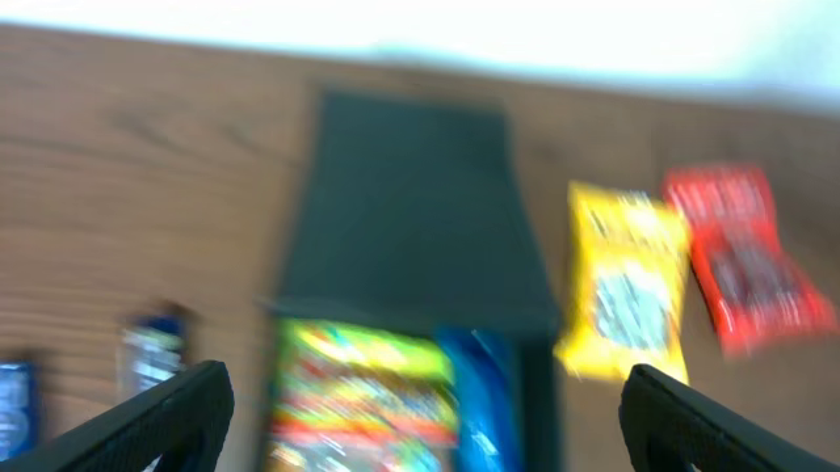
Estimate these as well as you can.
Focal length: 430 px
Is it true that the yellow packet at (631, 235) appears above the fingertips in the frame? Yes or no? Yes.
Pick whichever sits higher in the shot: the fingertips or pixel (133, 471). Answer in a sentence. The fingertips are higher in the shot.
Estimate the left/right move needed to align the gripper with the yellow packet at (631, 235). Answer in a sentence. It's 19.3 cm to the right.
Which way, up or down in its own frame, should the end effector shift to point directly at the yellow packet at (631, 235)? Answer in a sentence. Go down.
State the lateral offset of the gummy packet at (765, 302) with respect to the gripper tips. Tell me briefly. Just about 31.0 cm to the right.
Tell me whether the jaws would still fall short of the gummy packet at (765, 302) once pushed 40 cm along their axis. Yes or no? No.
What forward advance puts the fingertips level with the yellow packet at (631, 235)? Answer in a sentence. The yellow packet at (631, 235) is 28.4 cm ahead.
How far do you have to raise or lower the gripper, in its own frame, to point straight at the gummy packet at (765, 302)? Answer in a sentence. Move the gripper 14.9 cm down.
